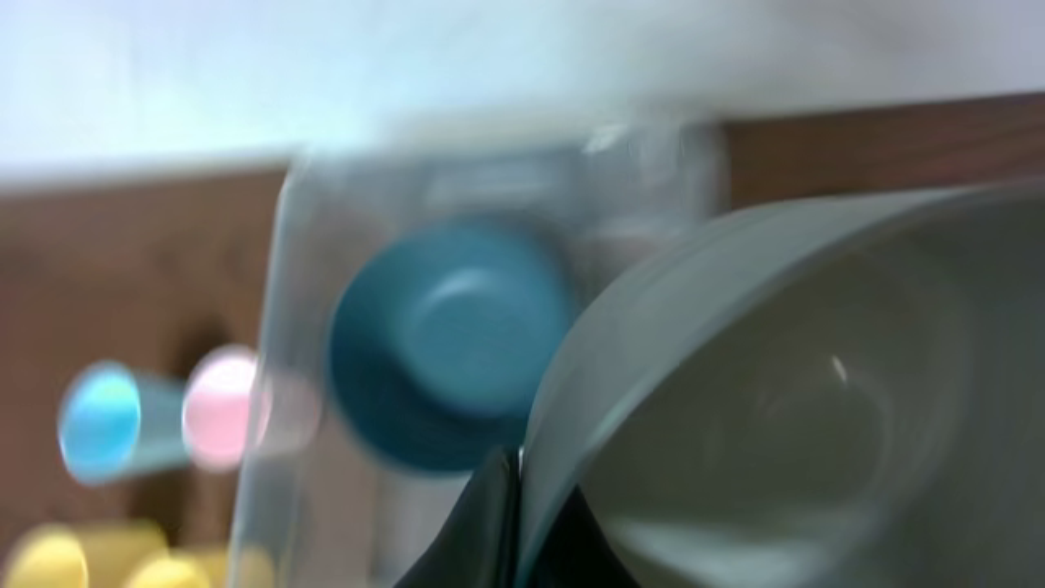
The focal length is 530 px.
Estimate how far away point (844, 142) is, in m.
0.409
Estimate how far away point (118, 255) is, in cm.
55.9
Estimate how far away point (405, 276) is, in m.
0.377
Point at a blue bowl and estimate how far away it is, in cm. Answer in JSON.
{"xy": [454, 312], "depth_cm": 39.9}
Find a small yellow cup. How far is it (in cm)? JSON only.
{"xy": [85, 556], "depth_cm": 38.3}
